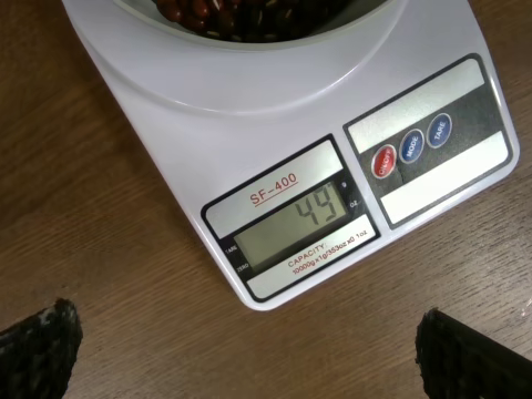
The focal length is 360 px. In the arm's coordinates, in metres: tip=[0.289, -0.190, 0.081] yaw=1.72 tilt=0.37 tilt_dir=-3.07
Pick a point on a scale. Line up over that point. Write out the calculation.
Scale: pixel (323, 136)
Going straight down, the gripper lands at: (248, 259)
Gap right in the image ≈ 0.032 m
Gap up in the image ≈ 0.057 m
Image right, in the arm's axes = (cos(yaw), sin(yaw)) = (cos(1.72), sin(1.72)) = (-0.149, 0.989)
Image up, in the arm's axes = (-sin(yaw), cos(yaw)) = (-0.989, -0.149)
Move = gap right × image right + gap up × image up = 0.032 × (-0.149, 0.989) + 0.057 × (-0.989, -0.149) = (-0.061, 0.023) m
New position = tip + move = (0.289, -0.190) + (-0.061, 0.023) = (0.228, -0.167) m
Length of the move = √((-0.061)² + 0.023²) = 0.065 m
Lined up already (within 0.02 m)? 0.065 ≥ 0.02, so no
